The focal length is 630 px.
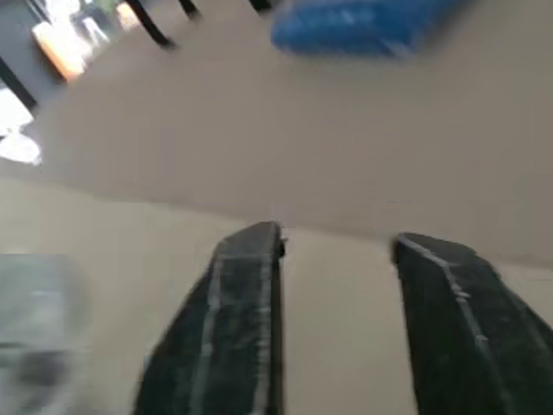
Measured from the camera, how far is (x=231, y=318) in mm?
67

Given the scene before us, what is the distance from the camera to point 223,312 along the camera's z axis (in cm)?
6.9

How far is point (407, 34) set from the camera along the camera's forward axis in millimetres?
436

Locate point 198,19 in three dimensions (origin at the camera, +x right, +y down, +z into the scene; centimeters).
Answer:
(-9.4, -22.7, 74.8)

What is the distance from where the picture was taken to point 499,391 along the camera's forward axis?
0.200ft

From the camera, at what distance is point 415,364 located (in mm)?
83

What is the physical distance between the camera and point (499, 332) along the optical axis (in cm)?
6.7

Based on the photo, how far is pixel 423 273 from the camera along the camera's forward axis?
0.273 feet

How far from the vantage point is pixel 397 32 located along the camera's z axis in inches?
17.28

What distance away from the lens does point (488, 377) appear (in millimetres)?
63
